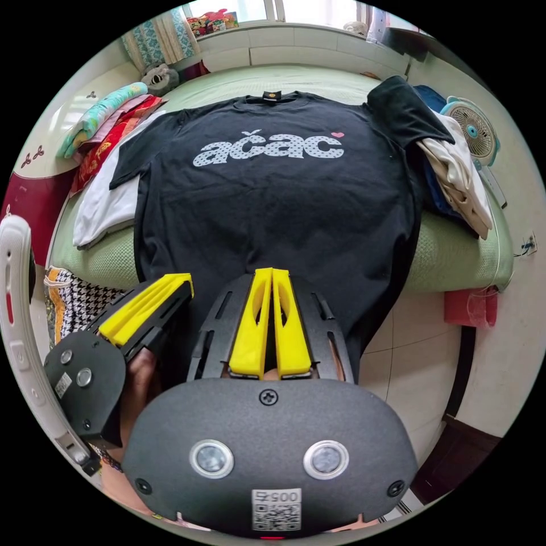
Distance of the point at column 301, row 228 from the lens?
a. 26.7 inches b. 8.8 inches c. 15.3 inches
b

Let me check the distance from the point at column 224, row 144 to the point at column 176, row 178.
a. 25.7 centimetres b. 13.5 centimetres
b

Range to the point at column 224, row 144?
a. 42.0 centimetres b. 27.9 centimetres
b

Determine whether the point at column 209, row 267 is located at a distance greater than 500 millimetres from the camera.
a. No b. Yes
a

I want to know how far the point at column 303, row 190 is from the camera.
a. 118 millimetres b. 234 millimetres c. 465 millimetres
b

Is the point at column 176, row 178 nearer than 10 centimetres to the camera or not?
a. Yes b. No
b

